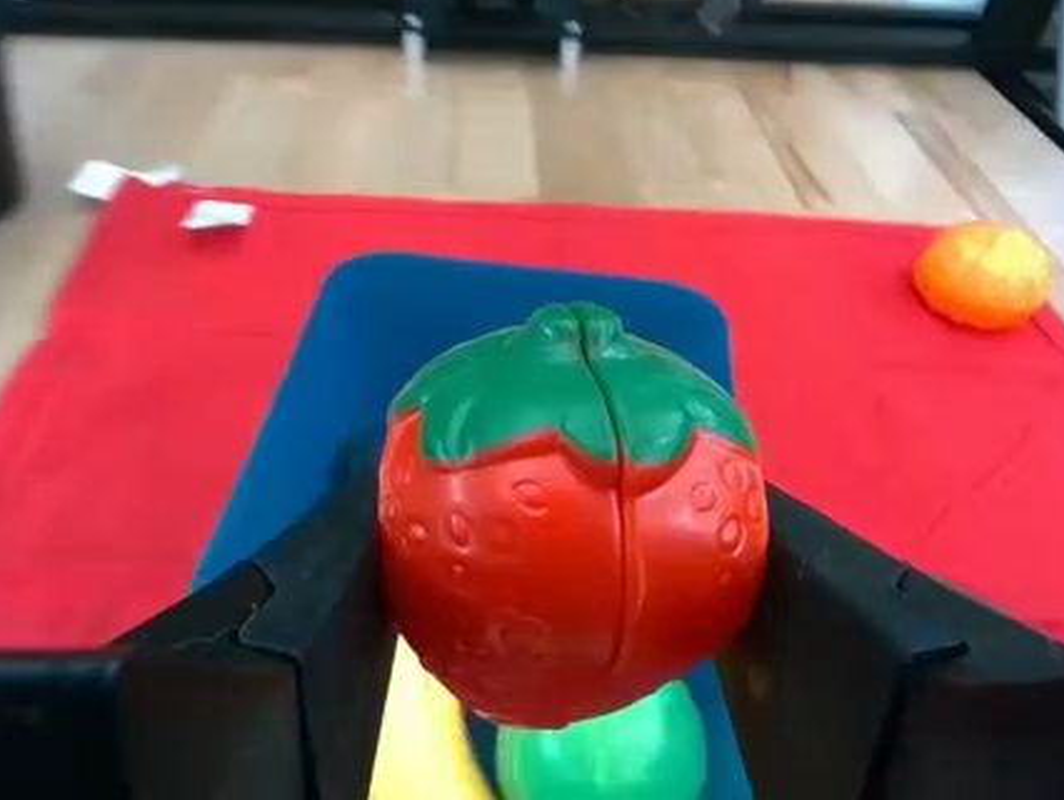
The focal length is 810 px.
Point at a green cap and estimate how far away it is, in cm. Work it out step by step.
Pixel: (610, 751)
Endpoints: (498, 740), (703, 740)
Apparent size = 703 − 498 = 205 px
True size ≈ 4.5 cm
Depth = focal length × true size ÷ apparent size = 810 × 4.5 ÷ 205 = 17.8 cm
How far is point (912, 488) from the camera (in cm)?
28.7
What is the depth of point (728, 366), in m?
0.243
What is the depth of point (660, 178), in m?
0.447
